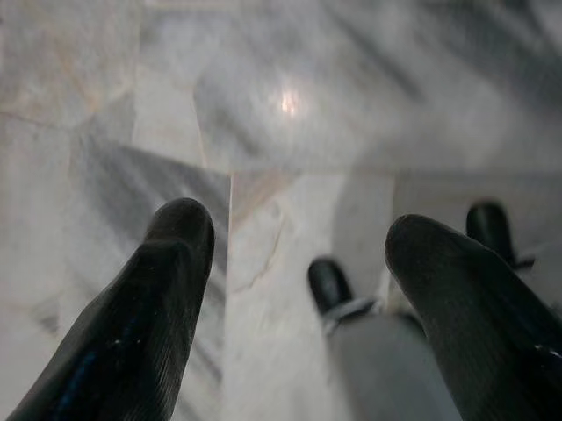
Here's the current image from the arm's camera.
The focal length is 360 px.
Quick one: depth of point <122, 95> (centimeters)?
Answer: 66.9 centimeters
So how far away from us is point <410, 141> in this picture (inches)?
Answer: 24.9 inches
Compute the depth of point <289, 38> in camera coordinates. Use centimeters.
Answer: 64.5 centimeters
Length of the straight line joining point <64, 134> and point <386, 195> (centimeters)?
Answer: 60.9 centimeters
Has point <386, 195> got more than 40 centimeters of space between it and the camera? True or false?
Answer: true
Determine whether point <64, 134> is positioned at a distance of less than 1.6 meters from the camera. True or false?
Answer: true
